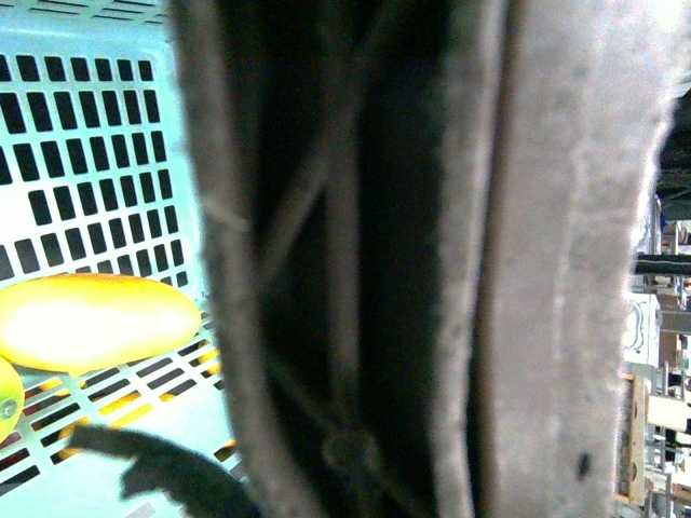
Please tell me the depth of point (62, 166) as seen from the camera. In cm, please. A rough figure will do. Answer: Somewhere near 26 cm.
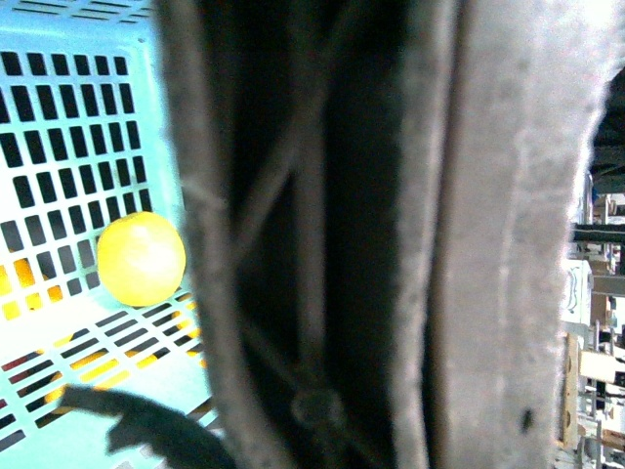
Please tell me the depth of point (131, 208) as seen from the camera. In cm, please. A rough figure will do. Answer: Somewhere near 32 cm.
